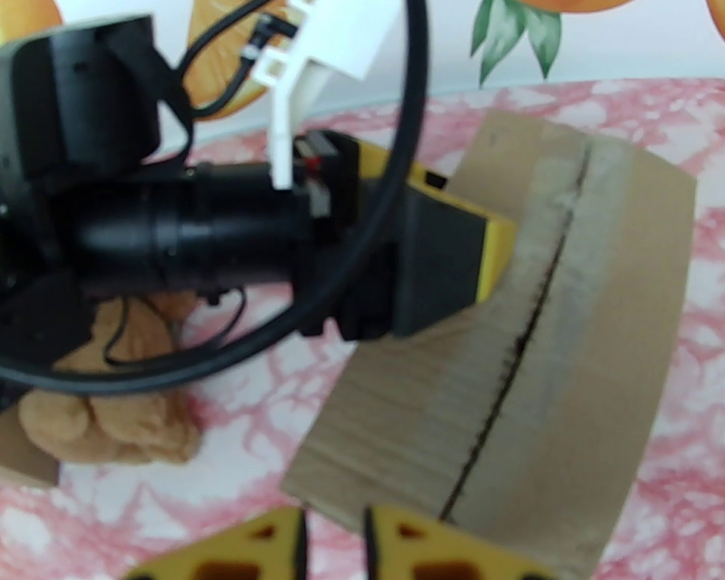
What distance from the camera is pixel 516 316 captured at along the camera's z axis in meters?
0.206

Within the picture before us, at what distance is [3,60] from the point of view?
12.3 cm

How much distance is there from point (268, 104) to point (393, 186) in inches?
19.28

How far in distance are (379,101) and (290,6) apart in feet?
1.328

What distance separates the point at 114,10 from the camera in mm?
451

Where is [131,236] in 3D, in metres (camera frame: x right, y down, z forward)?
(-0.091, -0.021, 0.184)

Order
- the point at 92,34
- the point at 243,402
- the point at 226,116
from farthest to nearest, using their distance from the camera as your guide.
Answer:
the point at 226,116
the point at 243,402
the point at 92,34

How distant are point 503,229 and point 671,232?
0.092 meters

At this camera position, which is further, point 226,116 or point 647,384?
point 226,116

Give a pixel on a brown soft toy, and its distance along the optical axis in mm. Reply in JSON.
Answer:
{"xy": [112, 424], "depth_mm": 310}

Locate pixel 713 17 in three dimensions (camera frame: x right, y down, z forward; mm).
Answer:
(428, -321, 411)

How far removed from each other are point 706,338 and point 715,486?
121mm

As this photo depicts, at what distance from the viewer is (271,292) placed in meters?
0.456

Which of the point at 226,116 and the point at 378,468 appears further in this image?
the point at 226,116

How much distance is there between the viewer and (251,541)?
0.236ft

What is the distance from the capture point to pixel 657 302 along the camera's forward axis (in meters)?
0.192

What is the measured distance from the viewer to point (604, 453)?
170mm

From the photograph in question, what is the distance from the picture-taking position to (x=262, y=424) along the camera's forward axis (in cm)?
39.2
